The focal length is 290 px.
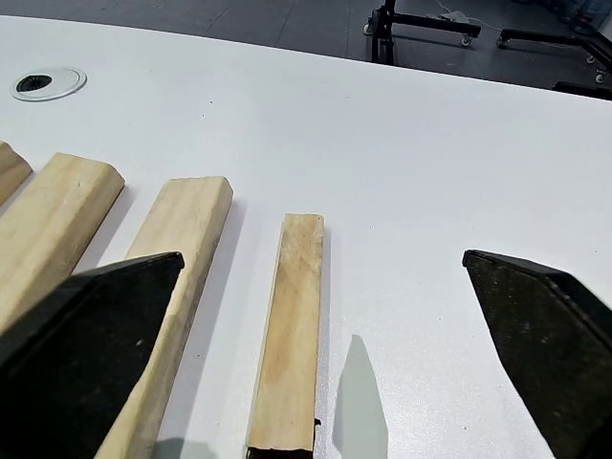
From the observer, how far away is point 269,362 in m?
0.129

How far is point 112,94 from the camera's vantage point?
253 mm

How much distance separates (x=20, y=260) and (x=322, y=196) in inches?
6.49

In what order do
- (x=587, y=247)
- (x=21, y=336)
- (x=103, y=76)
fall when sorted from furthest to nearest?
(x=103, y=76), (x=587, y=247), (x=21, y=336)

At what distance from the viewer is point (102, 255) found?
0.537ft

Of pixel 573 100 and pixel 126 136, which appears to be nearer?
pixel 126 136

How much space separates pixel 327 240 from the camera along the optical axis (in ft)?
0.609

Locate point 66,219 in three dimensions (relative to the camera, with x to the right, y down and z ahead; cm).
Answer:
(-12.8, -1.2, 14.8)

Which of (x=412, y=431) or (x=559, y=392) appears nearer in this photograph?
(x=559, y=392)

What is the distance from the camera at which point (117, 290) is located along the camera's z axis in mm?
68

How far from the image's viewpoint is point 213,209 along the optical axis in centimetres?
16.4

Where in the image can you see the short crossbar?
(292,326)

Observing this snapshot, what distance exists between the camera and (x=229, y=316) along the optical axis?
152 mm

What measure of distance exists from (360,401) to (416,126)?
23.3 centimetres

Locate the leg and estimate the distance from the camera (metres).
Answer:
(192, 230), 0.153 metres

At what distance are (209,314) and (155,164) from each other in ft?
0.409

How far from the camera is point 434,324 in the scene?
0.159 metres

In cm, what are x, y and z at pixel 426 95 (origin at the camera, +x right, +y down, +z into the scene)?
(11.1, -15.1, 29.7)

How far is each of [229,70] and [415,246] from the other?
9.96 inches
